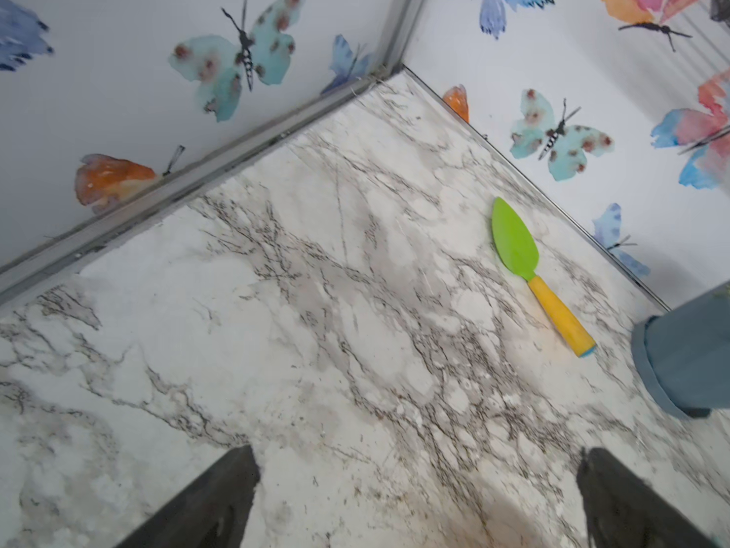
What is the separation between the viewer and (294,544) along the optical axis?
0.745 feet

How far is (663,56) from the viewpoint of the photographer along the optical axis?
1.133 ft

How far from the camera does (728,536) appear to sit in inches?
12.80

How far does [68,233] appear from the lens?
323 millimetres

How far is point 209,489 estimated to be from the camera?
0.081m

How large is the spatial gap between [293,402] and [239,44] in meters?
0.308

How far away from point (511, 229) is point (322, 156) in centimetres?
24.9

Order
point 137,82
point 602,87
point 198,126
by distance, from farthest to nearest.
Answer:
point 602,87 > point 198,126 > point 137,82

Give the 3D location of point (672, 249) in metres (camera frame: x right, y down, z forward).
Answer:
(0.472, -0.035, 0.448)

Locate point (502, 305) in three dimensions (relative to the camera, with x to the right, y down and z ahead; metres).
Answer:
(0.160, 0.034, 0.367)

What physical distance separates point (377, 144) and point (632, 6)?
0.328 m

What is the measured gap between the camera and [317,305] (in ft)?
0.990

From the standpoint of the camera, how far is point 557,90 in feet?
1.409

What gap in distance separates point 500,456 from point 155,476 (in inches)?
10.39

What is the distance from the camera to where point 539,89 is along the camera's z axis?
443mm

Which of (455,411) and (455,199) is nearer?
(455,411)

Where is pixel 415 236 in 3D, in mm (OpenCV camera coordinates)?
(60, -39, 371)

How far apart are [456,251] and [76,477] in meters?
0.346

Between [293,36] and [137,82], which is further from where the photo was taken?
[293,36]

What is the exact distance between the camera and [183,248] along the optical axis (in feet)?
0.953

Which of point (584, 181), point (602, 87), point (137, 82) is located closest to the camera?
point (137, 82)

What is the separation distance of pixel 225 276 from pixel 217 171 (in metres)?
0.151

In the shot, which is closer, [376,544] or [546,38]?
[376,544]
